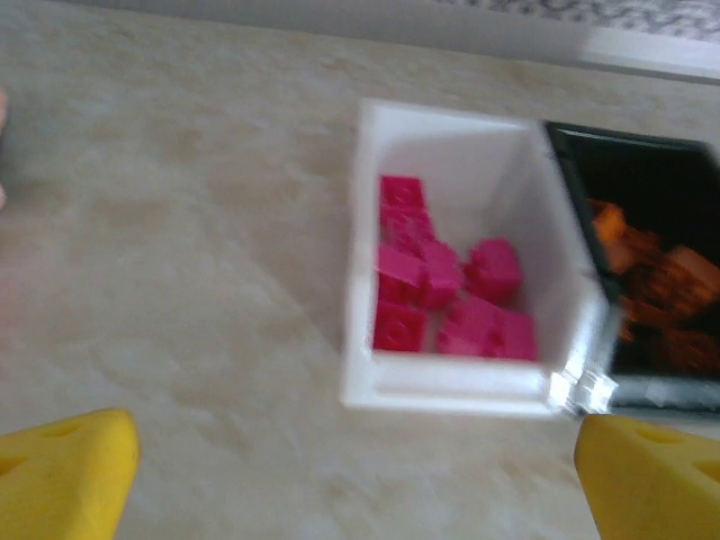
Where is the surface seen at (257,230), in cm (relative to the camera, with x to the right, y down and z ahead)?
(-6.7, -3.0, 30.9)

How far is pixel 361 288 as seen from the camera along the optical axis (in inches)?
8.00

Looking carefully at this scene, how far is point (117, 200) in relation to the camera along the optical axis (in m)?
0.309

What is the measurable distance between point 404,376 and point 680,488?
0.157 meters

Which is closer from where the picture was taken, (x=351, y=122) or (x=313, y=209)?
(x=313, y=209)

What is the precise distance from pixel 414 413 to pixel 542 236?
0.125 m

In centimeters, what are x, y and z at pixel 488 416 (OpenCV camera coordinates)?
(7.9, 8.2, 25.4)

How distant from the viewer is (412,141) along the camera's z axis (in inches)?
11.64

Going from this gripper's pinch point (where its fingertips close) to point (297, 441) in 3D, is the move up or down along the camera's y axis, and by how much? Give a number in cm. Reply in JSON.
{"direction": "down", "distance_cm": 5.5}

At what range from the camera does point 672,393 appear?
9.18 inches

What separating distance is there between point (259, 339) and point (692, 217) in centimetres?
29.5

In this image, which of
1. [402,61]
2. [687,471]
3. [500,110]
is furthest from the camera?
[402,61]

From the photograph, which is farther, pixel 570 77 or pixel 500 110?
pixel 570 77

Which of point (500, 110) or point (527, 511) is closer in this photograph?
point (527, 511)

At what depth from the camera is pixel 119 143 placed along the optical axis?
0.341 metres

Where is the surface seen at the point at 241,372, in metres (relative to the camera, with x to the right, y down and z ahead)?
(-0.063, 0.056, 0.251)

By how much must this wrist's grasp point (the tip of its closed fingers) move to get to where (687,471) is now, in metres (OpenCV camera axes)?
(0.050, -0.004, -0.027)

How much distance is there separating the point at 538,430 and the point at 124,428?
23.2cm

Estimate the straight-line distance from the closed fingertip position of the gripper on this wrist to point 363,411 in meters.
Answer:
0.159

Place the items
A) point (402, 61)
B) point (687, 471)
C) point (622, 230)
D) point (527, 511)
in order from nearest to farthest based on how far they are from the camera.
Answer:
point (687, 471) → point (527, 511) → point (622, 230) → point (402, 61)

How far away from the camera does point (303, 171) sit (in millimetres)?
347

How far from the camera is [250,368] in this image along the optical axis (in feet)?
0.829

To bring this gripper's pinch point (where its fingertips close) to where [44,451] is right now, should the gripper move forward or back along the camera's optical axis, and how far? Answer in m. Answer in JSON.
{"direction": "back", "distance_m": 0.022}

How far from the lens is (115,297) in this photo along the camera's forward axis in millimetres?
267

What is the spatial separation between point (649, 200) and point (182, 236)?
0.339 metres

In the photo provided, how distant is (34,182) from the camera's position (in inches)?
12.17

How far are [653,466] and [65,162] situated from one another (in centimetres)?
38.0
